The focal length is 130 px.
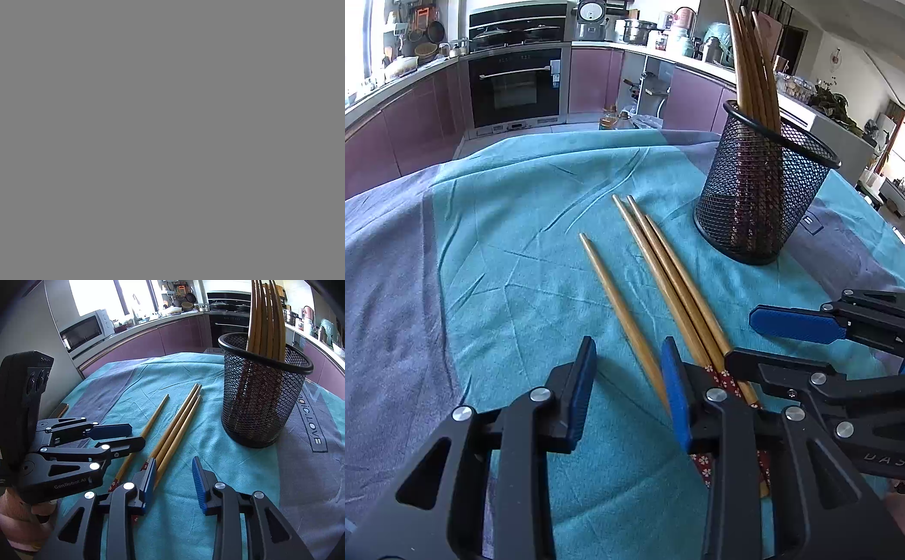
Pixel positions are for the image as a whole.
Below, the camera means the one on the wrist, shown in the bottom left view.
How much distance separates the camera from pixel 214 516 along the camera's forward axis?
3.45 inches

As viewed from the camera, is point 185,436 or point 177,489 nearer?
point 177,489

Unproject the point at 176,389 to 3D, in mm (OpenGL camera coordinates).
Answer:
(5, 63, -203)

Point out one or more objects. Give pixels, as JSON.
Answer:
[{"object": "black mesh holder", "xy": [261, 400]}]

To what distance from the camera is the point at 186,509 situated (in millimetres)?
97

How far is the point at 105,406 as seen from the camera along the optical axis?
219 mm

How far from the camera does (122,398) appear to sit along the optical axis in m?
0.22

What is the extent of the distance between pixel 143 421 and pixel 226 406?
10.6 cm

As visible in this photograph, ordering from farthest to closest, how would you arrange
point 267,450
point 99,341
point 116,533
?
1. point 99,341
2. point 267,450
3. point 116,533

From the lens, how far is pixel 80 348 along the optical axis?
1.733 ft

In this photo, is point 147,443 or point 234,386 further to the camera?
point 147,443

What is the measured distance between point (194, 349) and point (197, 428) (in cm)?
179.7

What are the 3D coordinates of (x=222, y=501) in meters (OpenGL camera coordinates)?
(0.028, -0.043, -0.066)

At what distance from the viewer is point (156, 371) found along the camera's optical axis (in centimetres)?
24.4

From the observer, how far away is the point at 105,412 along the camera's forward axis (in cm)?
20.6

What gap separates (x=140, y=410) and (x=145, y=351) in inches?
31.69

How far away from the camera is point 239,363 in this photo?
2.97 inches

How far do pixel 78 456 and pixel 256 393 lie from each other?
141mm
